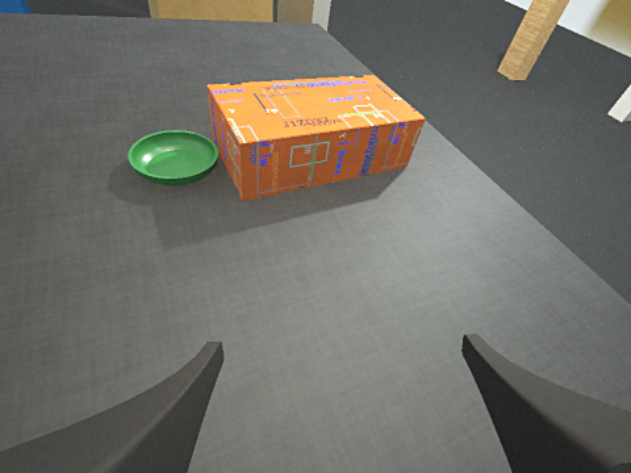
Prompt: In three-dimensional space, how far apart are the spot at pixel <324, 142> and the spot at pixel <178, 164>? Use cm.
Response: 13.3

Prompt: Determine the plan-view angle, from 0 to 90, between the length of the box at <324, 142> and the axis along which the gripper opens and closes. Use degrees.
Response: 27

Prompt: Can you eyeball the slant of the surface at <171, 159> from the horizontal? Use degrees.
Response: 0

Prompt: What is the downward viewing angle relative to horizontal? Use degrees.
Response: 47

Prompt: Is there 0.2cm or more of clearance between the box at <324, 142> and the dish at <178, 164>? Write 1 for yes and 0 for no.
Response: 1

